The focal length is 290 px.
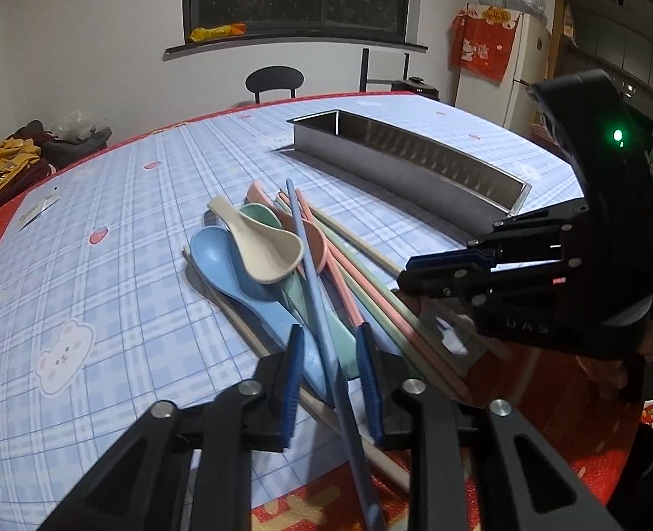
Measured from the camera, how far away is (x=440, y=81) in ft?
5.62

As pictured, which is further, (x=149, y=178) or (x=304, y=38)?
(x=304, y=38)

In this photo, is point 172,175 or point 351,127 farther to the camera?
point 351,127

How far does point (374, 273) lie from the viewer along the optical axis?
0.20m

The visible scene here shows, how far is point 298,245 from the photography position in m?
0.17

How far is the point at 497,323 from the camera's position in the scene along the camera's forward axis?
10.9cm

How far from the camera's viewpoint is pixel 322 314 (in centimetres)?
14.6

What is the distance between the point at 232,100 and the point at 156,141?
0.92 metres

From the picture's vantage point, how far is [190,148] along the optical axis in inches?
15.04

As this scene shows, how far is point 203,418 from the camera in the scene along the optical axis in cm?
6.2

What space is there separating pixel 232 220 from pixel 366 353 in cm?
15.0

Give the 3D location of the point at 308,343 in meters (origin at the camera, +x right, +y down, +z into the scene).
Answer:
(-0.009, 0.039, 0.141)

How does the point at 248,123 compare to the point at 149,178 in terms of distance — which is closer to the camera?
the point at 149,178

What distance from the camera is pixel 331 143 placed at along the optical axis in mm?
306

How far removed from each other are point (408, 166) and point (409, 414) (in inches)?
9.01

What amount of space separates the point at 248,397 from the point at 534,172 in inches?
20.65

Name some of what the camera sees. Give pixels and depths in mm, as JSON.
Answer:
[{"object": "blue chopstick", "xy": [318, 290], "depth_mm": 154}, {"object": "plaid tablecloth", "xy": [120, 244], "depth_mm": 219}]

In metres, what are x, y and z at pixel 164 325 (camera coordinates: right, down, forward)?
(-0.104, 0.039, 0.162)
